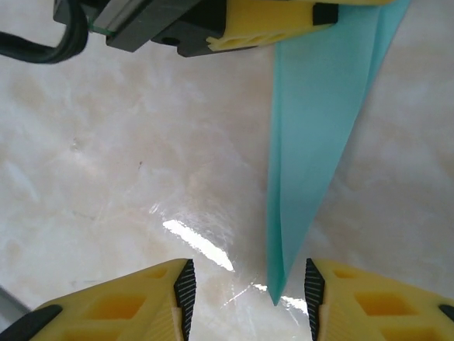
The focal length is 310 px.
Projected onto the approach axis, the distance from the fingertips to the turquoise paper at pixel 327,69 comes to sixty-seven millimetres.
In the gripper frame, the vertical correction needed to align with the turquoise paper at pixel 327,69 is forty-nine millimetres up.
The lateral move that lines the hand up with the turquoise paper at pixel 327,69 is thirty-four millimetres right.
